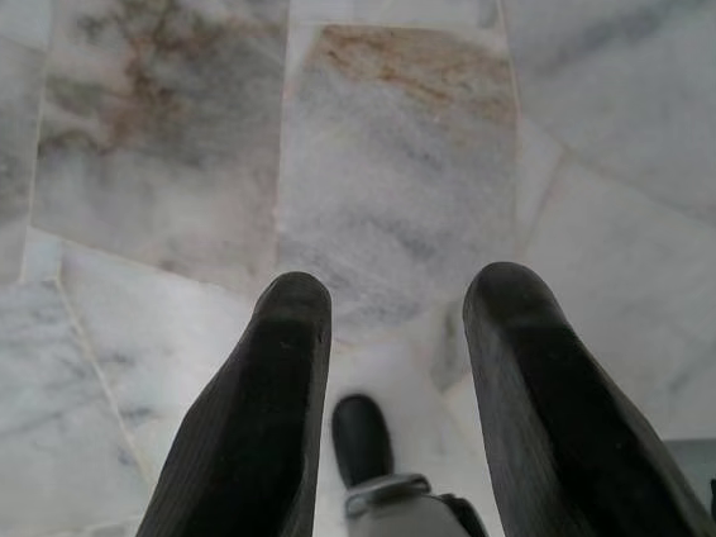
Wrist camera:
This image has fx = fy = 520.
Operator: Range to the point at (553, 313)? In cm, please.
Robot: Approx. 8.7 centimeters
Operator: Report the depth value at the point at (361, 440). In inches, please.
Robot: Approx. 24.5 inches
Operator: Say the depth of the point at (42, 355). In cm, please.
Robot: Approx. 64.5 centimeters
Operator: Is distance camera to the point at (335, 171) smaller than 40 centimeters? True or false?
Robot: False
